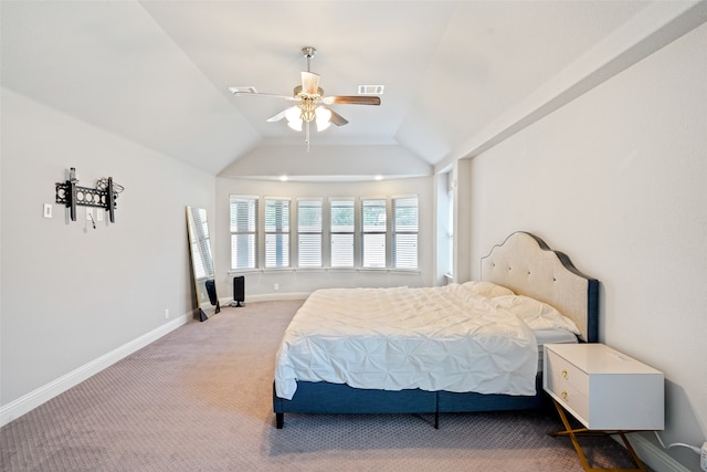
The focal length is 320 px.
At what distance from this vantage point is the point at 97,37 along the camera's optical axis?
2396 millimetres

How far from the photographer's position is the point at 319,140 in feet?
18.7

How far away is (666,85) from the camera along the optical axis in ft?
5.95

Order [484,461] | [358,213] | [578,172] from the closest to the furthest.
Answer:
[484,461] < [578,172] < [358,213]

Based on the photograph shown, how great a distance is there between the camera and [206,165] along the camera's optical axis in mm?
5461

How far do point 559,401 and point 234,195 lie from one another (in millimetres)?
5801

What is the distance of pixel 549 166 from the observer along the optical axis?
9.46 ft

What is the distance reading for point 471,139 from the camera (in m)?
4.18

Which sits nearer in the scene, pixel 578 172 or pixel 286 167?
pixel 578 172

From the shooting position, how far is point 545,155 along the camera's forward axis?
9.64 feet

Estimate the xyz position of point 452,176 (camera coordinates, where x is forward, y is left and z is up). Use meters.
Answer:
(5.23, -1.60, 0.97)

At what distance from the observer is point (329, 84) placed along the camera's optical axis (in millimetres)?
3613

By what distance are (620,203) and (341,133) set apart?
159 inches

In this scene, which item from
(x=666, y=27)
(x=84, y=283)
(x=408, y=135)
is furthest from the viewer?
(x=408, y=135)

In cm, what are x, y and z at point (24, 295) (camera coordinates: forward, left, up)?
(252, 256, -47)

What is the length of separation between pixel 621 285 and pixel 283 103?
396cm

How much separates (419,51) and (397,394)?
2933 millimetres

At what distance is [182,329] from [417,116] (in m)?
4.49

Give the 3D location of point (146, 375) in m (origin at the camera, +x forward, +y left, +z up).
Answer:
(3.20, 2.05, -1.38)

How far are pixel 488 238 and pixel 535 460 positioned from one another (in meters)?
2.59

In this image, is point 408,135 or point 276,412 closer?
point 276,412

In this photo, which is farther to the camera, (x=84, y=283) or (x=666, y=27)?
(x=84, y=283)

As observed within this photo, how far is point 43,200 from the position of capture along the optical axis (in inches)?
105
